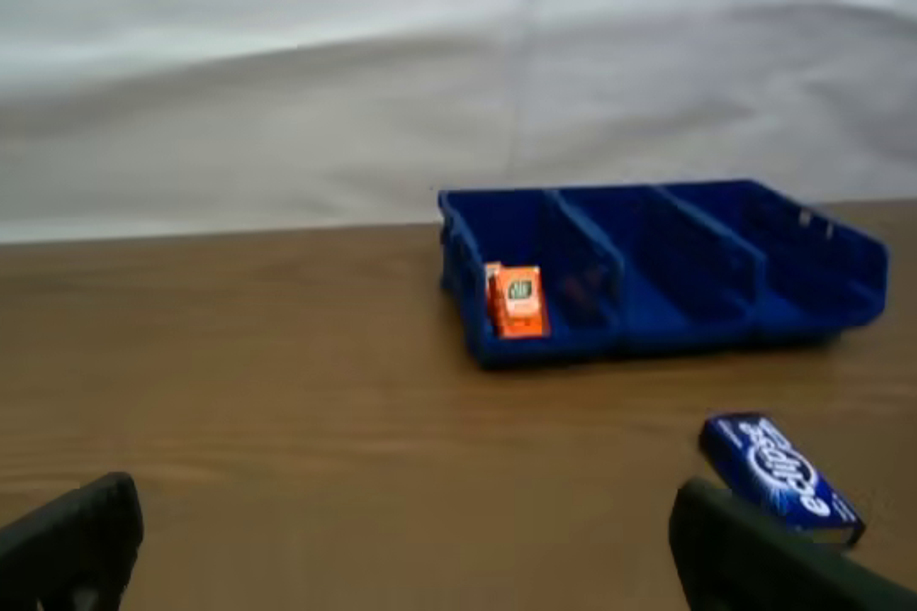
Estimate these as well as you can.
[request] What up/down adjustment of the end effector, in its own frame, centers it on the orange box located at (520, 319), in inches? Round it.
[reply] 4 down
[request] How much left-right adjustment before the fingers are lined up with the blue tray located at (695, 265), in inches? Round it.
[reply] 9 to the right
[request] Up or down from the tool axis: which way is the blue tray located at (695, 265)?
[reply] down
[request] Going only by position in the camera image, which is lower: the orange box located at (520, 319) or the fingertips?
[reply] the fingertips
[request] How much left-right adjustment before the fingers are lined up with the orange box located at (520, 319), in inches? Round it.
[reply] 3 to the right
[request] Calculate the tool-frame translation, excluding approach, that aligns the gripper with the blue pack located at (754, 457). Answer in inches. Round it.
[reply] 7 to the right / 5 down
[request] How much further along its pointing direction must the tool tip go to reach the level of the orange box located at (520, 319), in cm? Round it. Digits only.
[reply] 28
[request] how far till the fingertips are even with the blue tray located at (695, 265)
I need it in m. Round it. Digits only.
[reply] 0.35
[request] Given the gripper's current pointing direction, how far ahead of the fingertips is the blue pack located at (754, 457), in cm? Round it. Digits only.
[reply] 17
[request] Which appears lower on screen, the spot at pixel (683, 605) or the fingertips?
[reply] the spot at pixel (683, 605)
